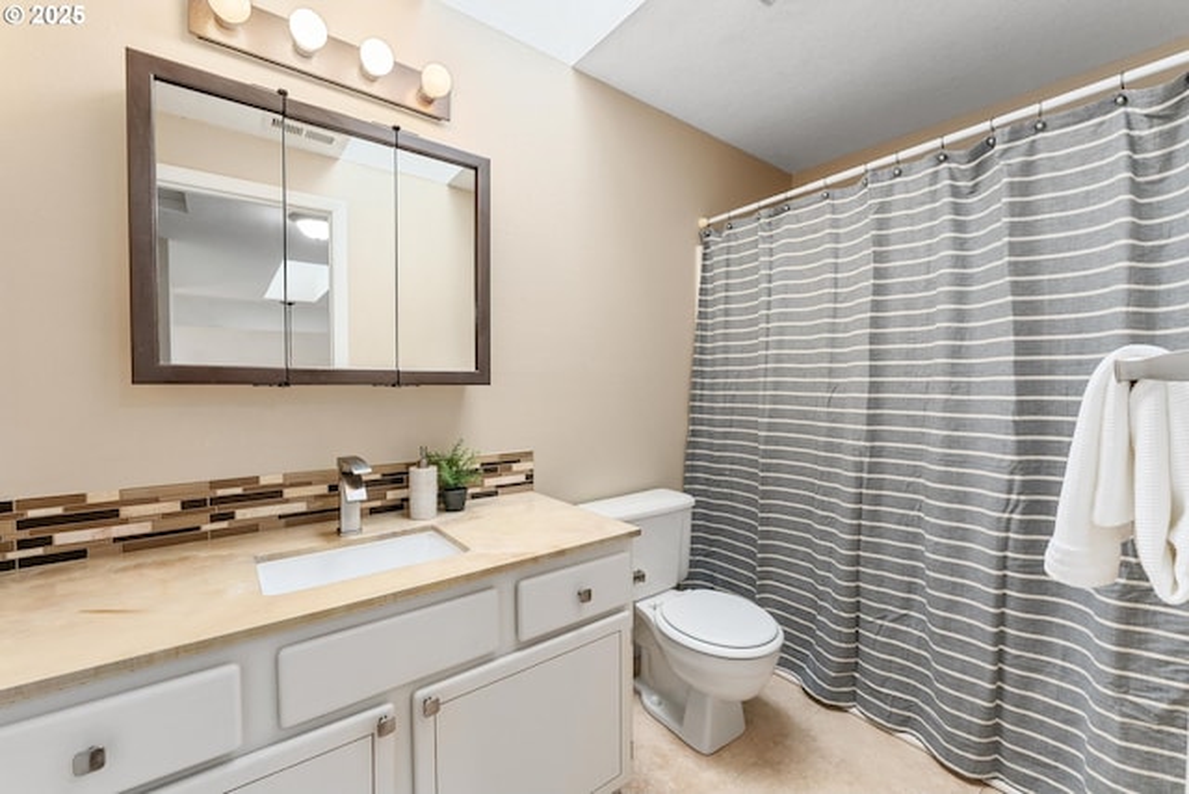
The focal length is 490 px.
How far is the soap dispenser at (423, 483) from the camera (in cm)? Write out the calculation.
Opposite edges: (424, 446), (423, 521)
True span ~ 22.2 cm
Span in pixels = sqrt((424 - 423)**2 + (521 - 446)**2) = 75 px
Depth = focal length * true span / span in pixels = 490 * 22.2 / 75 = 145.0 cm
